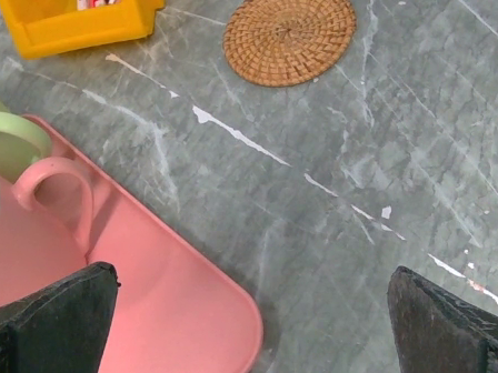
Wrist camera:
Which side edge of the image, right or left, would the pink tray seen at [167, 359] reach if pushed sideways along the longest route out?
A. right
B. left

A

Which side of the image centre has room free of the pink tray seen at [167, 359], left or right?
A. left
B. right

B

